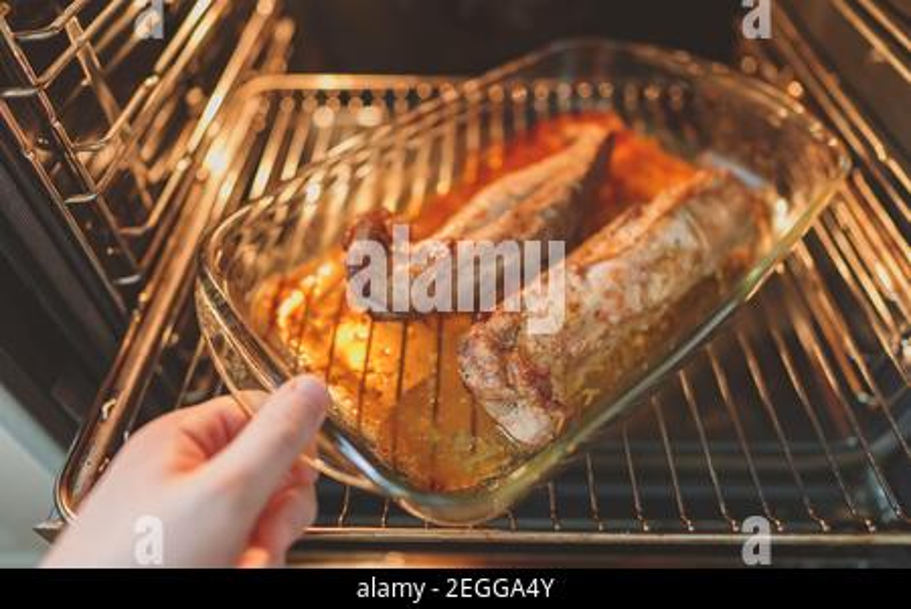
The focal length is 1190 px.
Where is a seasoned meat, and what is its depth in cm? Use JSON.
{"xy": [606, 302], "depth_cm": 52.4}
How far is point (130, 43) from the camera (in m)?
0.567
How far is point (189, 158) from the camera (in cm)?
60.7
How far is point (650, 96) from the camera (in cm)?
71.0
